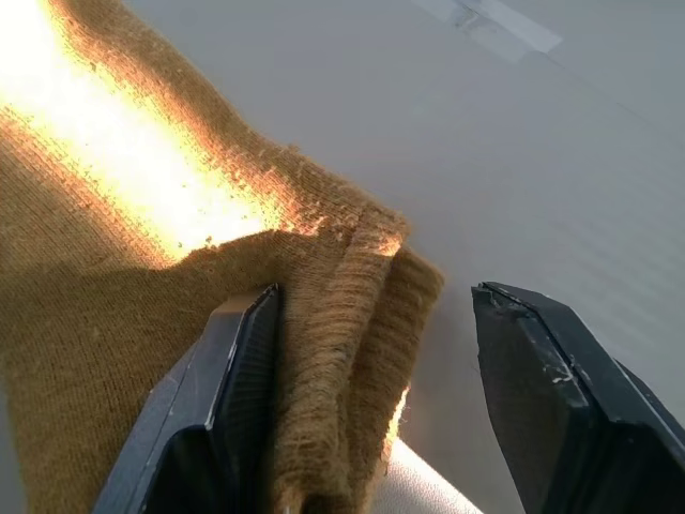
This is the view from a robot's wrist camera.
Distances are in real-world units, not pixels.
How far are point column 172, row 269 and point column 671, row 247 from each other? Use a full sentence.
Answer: The estimated distance from point column 671, row 247 to point column 172, row 269 is 16.6 centimeters.
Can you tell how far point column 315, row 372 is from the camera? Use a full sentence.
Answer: Point column 315, row 372 has a depth from the camera of 8.0 centimeters.
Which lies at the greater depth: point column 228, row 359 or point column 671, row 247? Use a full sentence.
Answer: Between point column 228, row 359 and point column 671, row 247, the greater distance from the camera belongs to point column 671, row 247.
